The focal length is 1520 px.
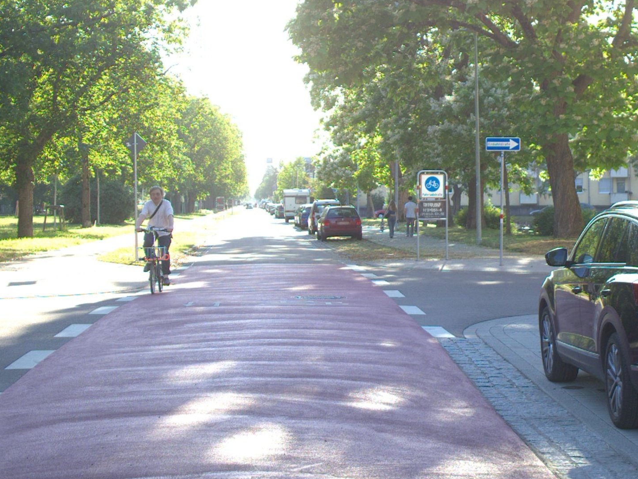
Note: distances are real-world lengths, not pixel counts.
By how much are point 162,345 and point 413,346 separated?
265cm

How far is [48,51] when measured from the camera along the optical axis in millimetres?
43427

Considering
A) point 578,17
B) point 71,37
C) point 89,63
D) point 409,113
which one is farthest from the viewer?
point 409,113

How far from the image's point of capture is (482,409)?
38.4 ft

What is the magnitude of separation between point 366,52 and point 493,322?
24588 millimetres

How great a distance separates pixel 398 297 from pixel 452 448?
13.6 metres

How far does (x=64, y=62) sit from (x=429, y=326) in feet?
93.4

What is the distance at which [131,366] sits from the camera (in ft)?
46.9

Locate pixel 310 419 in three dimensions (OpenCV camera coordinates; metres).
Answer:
(-0.06, 1.30, 11.09)

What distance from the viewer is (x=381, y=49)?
1684 inches

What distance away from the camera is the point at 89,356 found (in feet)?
49.5

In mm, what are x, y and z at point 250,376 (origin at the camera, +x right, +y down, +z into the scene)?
(-604, 1194, 13434)

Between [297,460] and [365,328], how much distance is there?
8887mm

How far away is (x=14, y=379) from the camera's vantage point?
1363 cm

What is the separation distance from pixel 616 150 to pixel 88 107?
19.7 meters

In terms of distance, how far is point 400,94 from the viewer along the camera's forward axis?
59.0 meters

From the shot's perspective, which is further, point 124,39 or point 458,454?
point 124,39

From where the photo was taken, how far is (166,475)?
896cm

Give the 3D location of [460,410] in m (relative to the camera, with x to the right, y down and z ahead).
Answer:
(1.08, 1.29, 11.57)

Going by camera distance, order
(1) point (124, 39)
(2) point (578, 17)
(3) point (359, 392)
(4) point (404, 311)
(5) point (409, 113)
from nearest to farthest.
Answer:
1. (3) point (359, 392)
2. (4) point (404, 311)
3. (2) point (578, 17)
4. (1) point (124, 39)
5. (5) point (409, 113)

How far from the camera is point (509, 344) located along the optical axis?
651 inches

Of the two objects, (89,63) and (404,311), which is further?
(89,63)
